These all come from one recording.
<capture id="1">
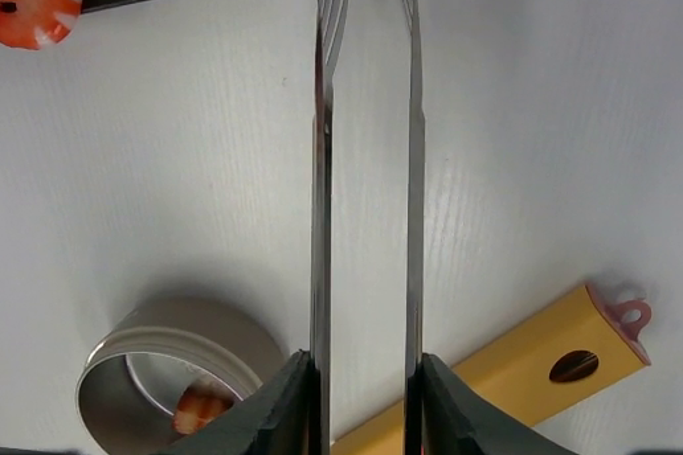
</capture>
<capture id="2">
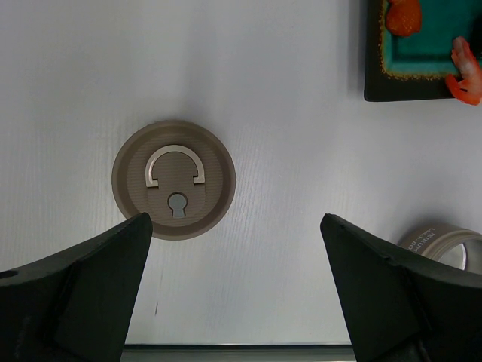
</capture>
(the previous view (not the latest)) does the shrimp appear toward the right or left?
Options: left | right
left
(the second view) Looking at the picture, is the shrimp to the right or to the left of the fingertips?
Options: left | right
right
